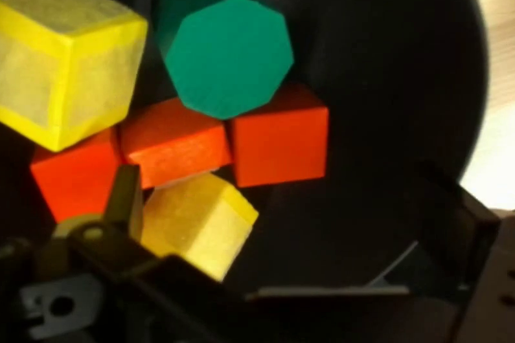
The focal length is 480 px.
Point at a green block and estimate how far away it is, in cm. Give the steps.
Position in the image: (223, 39)
Edges: (164, 62), (282, 16)
Span in pixels = √((282 − 164)² + (62 − 16)²) = 127 px
Physical span ≈ 3.7 cm
Distance from the camera = focal length × physical span / span in pixels = 480 × 3.7 / 127 = 14.0 cm
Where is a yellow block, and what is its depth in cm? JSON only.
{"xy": [56, 37], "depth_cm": 11.9}
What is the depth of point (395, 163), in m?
0.166
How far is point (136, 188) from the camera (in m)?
0.134
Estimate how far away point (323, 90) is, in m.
0.181
